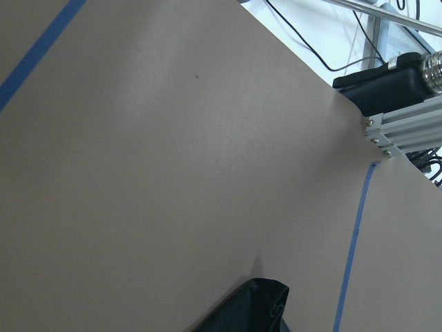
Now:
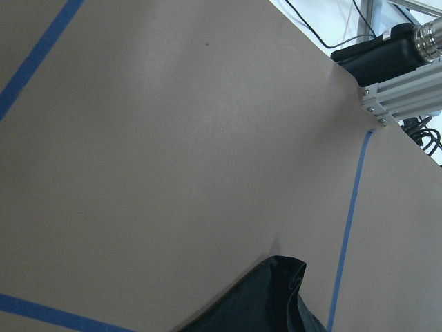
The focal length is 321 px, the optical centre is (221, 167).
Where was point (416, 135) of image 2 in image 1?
[424, 162]
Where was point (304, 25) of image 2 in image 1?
[305, 46]
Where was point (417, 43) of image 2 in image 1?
[425, 74]
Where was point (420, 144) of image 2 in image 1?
[428, 171]
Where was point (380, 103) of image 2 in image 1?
[385, 135]
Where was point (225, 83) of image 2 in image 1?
[215, 117]
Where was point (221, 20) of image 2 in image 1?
[213, 50]
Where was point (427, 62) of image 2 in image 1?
[436, 94]
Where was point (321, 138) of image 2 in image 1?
[320, 173]
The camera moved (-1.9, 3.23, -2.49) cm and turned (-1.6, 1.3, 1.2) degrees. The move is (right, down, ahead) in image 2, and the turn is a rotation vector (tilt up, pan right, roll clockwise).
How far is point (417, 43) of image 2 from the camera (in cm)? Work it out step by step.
In image 1: (425, 74)
Lens distortion: small
Without the rotation = (425, 74) rotated by (1.6, -1.3, -1.2) degrees = (415, 61)
Shift in y = 61 - 43 = 18 px
Pixels from centre = 61 - 167 = -106 px
Depth = (focal length × move down - pixels from centre × move ahead) / shift = (321 × 3.23 - (-106) × (-2.49)) / 18 = (1036.83 - 263.94) / 18 = 772.89 / 18 = 42.9 cm
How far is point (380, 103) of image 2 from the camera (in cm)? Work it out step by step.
In image 1: (385, 135)
Lens distortion: small
Without the rotation = (385, 135) rotated by (1.6, -1.3, -1.2) degrees = (376, 123)
Shift in y = 123 - 103 = 20 px
Pixels from centre = 123 - 167 = -44 px
Depth = (focal length × move down - pixels from centre × move ahead) / shift = (321 × 3.23 - (-44) × (-2.49)) / 20 = (1036.83 - 109.56) / 20 = 927.27 / 20 = 46.4 cm
